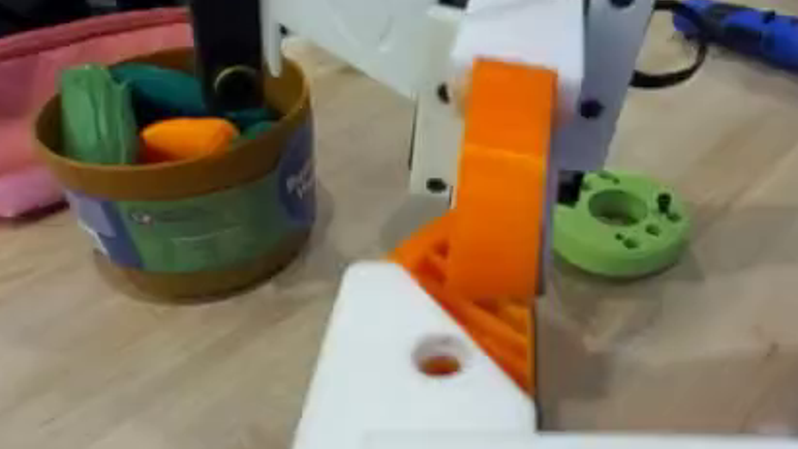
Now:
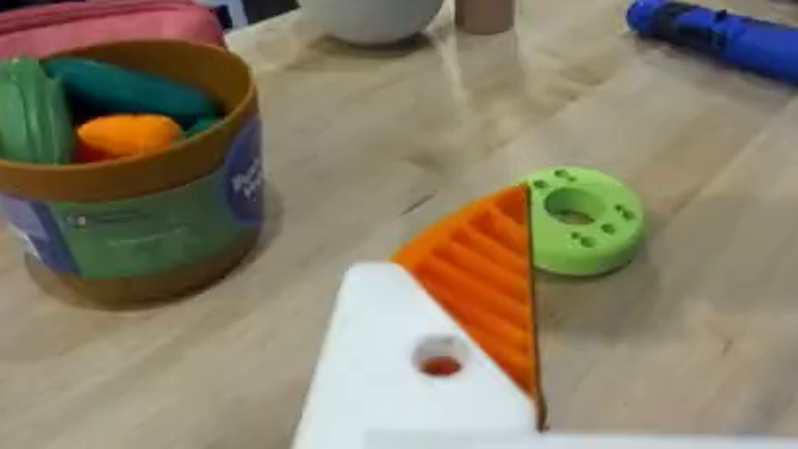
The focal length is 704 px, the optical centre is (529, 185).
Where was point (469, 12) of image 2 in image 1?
hidden
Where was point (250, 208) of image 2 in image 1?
[303, 208]
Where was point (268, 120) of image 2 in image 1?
[319, 123]
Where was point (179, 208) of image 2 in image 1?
[235, 207]
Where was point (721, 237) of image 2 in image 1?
[766, 240]
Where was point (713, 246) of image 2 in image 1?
[758, 249]
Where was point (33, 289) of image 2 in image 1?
[100, 283]
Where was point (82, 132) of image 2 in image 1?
[146, 135]
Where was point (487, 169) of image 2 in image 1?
hidden
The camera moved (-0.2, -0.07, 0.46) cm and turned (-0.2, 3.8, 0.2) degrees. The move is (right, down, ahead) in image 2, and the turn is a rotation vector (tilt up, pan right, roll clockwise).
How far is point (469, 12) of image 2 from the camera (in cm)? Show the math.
Match in image 1: hidden, so can't triangulate
Depth ≈ 67.2 cm
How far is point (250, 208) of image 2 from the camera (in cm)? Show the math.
Match in image 1: (303, 208)
Lens distortion: small
Without the rotation = (303, 208) rotated by (0.2, -3.8, -0.2) degrees = (250, 207)
Parallax in y = 207 − 208 = -1 px, too small to triangulate
Depth ≈ 39.7 cm
